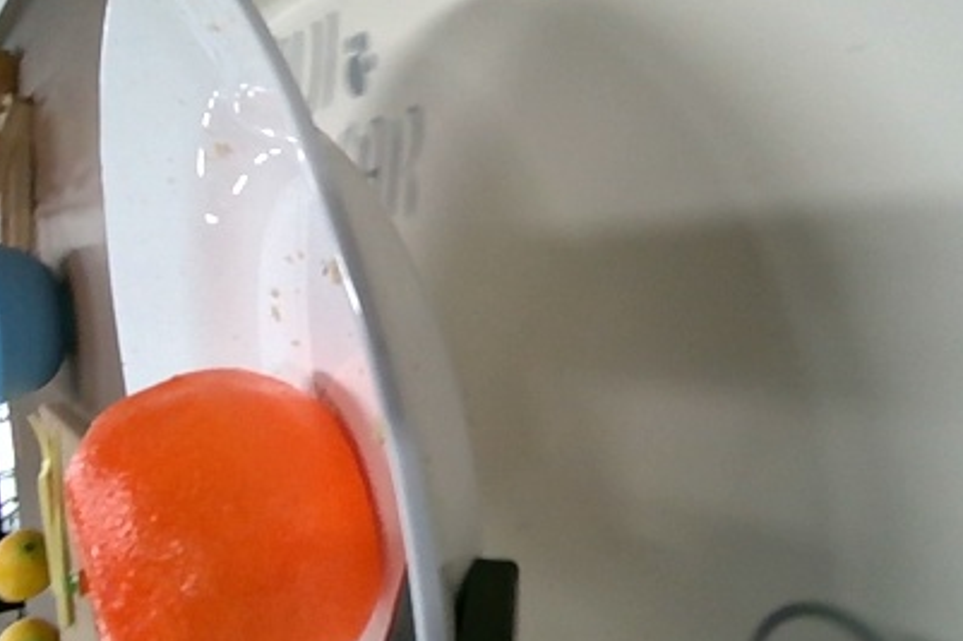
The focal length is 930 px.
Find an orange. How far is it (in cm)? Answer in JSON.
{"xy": [219, 498], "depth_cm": 17.7}
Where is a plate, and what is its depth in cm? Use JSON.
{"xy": [258, 250], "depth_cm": 23.8}
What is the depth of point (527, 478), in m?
0.209
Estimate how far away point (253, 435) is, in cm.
18.7
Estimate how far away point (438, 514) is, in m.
0.128
